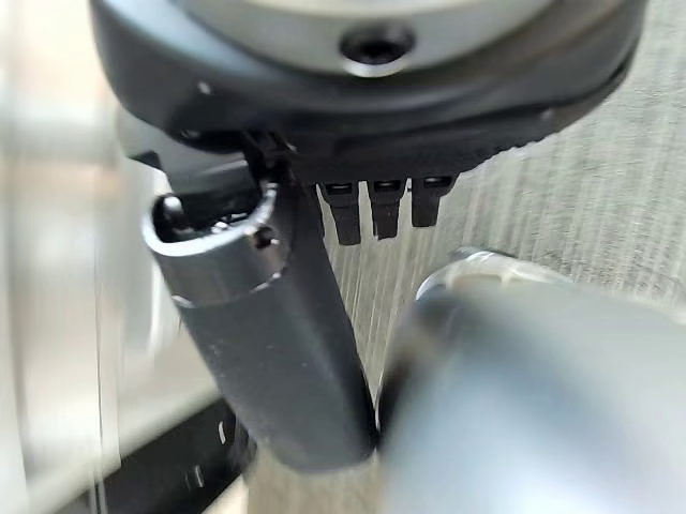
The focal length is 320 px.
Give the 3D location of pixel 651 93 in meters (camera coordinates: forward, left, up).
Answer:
(0.466, -0.455, 0.259)

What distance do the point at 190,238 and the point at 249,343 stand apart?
2.4cm

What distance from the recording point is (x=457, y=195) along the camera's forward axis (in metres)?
0.585

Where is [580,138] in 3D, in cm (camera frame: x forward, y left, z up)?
(50.4, -37.4, 20.5)

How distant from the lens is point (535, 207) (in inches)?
21.08

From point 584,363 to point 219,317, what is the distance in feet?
0.253

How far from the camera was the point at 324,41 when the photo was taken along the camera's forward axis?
0.142ft

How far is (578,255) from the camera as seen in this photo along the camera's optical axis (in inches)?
20.29

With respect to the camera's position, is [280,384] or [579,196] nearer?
[280,384]

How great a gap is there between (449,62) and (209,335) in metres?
0.065

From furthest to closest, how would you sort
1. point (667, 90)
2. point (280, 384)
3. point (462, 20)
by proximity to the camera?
point (667, 90) > point (280, 384) > point (462, 20)

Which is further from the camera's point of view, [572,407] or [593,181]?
[593,181]

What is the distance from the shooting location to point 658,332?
0.288ft

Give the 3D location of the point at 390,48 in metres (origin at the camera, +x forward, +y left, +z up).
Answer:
(0.045, -0.007, 0.031)

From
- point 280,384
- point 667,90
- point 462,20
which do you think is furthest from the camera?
point 667,90

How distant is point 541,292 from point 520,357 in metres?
0.035

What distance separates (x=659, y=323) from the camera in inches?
3.73

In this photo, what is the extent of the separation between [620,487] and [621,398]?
0.96 inches

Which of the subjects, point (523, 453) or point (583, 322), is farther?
point (583, 322)

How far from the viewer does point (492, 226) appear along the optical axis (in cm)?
56.4

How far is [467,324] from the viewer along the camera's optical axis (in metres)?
0.089

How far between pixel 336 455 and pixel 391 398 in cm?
2.6

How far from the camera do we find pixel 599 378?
6.6 centimetres
